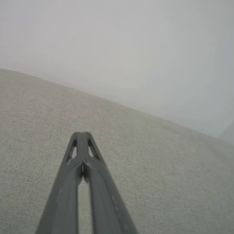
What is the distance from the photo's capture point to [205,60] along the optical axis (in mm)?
672

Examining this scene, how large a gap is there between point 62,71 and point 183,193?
0.555 m

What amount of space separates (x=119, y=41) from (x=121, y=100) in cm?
24.1

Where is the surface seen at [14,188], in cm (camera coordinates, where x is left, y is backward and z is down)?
(12.3, -17.5, 8.9)

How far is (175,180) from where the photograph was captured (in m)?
0.308

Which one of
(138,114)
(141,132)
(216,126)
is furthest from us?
(216,126)

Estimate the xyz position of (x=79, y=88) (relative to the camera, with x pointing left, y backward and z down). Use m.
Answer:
(0.158, -0.663, -0.122)

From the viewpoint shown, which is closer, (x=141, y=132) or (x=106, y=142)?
(x=106, y=142)

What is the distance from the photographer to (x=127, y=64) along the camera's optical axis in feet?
2.104

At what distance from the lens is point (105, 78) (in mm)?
659

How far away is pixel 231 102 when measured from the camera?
0.799 meters

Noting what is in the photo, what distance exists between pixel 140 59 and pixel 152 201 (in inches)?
20.43

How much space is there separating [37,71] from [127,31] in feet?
1.241

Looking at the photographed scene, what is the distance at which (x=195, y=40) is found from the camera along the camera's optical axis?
624 mm

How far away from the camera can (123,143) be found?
0.329 meters

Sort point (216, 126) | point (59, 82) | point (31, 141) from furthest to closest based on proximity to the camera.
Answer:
point (216, 126) > point (59, 82) > point (31, 141)

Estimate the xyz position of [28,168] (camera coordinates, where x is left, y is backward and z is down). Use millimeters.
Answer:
(119, -201, 71)

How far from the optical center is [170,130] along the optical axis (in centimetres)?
48.2

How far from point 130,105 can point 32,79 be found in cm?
43.5

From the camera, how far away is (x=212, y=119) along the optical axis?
32.87 inches

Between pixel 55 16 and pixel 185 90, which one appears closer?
pixel 55 16

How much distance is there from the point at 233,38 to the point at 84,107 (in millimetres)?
603

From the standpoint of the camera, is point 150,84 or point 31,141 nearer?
point 31,141
